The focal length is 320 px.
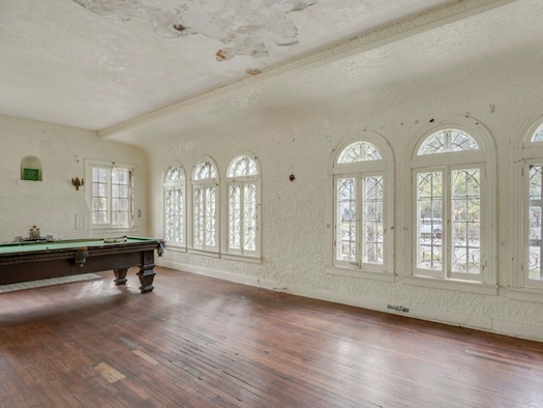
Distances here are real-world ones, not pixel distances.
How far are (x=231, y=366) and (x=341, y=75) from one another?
10.6 ft

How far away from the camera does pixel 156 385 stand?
2423 millimetres

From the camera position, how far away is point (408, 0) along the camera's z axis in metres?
2.57

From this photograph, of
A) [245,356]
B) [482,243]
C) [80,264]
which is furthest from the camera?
[80,264]

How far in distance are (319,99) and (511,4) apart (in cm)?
233

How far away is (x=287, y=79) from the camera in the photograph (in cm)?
382

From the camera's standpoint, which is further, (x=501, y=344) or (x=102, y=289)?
(x=102, y=289)

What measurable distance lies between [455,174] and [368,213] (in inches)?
46.4

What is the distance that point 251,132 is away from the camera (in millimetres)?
5727

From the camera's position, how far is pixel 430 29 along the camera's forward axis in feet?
8.83

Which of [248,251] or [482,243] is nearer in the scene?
[482,243]

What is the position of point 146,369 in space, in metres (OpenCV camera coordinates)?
(-1.04, 1.39, 2.69)

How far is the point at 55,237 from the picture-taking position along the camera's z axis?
660 centimetres

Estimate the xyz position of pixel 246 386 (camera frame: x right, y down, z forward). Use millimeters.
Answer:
(-183, 1381, 2373)

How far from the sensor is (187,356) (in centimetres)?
290

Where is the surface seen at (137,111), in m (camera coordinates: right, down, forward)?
(-2.38, -1.64, 5.80)

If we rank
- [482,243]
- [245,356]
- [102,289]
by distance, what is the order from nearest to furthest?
1. [245,356]
2. [482,243]
3. [102,289]

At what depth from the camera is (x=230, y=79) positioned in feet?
14.0

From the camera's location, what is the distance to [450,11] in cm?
258

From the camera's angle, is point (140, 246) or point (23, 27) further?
point (140, 246)

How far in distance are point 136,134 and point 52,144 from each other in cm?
162

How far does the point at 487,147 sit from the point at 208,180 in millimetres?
4866

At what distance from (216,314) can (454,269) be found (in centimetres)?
297
